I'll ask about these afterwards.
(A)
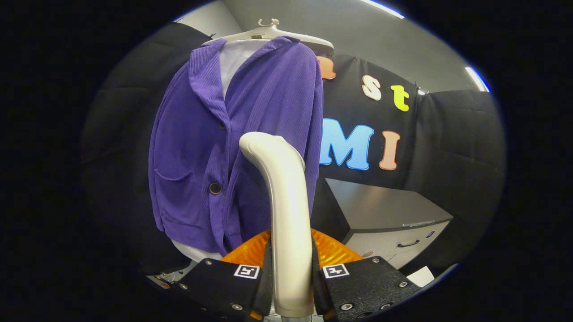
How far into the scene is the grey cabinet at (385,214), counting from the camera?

roughly 0.300 metres

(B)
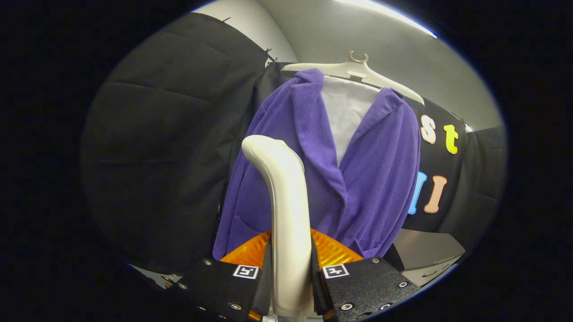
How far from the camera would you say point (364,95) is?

roughly 0.236 metres

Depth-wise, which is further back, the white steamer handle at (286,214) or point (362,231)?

point (362,231)

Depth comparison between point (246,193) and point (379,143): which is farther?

point (246,193)

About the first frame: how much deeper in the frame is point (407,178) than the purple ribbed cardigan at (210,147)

roughly 0.625 metres

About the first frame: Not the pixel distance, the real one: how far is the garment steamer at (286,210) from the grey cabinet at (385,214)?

roughly 0.324 metres

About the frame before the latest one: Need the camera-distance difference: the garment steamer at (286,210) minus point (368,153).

roughly -0.717 metres

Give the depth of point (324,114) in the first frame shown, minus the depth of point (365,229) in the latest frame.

0.570 metres

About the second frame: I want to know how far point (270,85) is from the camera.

roughly 0.943 metres

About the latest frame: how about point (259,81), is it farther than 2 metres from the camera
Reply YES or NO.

NO

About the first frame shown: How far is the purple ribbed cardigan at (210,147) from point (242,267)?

roughly 0.215 metres

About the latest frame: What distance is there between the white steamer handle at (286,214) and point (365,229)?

roughly 0.194 metres

